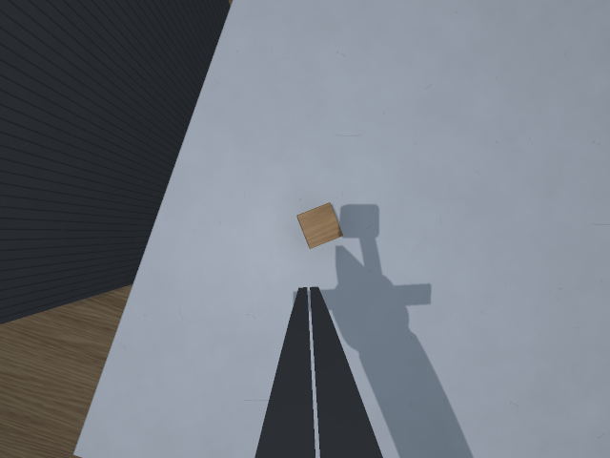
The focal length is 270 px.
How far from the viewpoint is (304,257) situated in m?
0.339

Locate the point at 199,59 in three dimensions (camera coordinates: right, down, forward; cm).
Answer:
(-34.3, -55.2, 89.1)

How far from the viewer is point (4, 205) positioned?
0.465 metres

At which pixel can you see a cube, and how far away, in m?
[319, 225], 0.300 m

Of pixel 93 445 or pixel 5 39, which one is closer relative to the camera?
pixel 93 445

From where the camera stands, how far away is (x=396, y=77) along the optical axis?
345 millimetres

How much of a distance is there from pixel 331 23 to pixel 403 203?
0.802 feet

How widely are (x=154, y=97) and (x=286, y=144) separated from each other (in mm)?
610

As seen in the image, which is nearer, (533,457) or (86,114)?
(533,457)

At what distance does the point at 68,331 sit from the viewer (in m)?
1.179

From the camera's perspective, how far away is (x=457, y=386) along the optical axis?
34.0cm

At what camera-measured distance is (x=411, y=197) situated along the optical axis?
343 mm

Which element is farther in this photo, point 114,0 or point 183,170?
point 114,0

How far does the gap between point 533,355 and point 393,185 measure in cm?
27.6

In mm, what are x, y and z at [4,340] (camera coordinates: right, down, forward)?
(-1291, 477, 1173)

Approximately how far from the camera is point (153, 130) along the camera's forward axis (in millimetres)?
784

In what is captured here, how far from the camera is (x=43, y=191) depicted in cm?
52.4

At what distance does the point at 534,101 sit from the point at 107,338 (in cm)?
155.2
